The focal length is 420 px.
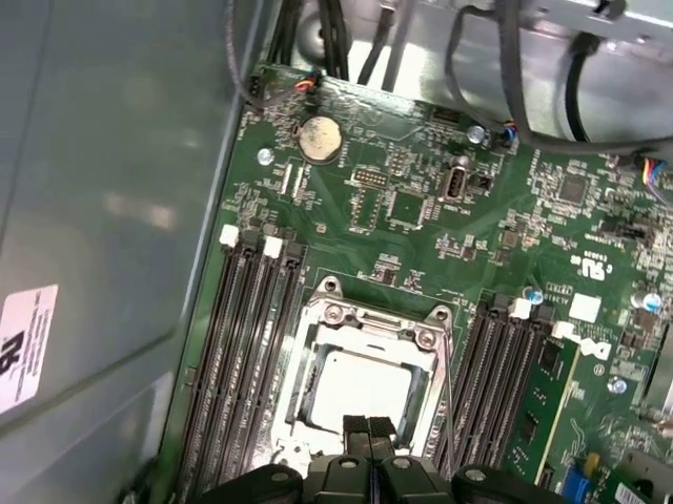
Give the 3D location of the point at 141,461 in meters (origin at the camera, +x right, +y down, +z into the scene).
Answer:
(-0.098, 0.103, 0.207)

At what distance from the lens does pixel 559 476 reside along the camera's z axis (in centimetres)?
20.7

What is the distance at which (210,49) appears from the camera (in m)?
0.156

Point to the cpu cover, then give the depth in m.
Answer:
[369,326], 0.198 m

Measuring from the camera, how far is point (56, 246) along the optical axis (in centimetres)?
10.0

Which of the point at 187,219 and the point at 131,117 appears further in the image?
the point at 187,219

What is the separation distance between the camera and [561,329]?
18.2cm

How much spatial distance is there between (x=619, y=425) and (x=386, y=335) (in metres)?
0.126

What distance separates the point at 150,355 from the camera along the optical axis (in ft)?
0.573

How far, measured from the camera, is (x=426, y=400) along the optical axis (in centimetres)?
20.4

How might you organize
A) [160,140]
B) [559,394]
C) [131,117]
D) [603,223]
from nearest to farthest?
[131,117] < [160,140] < [559,394] < [603,223]

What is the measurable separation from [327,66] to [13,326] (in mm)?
174

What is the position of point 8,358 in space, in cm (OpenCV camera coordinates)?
(-7.5, 2.3, 9.4)

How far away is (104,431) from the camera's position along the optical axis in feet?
0.514

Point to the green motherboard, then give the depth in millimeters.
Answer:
(422, 200), 200 millimeters

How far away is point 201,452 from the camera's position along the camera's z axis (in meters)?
0.210

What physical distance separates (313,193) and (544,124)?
0.122 meters

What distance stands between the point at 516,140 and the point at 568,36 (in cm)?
6.2

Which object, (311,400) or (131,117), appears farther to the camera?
(311,400)
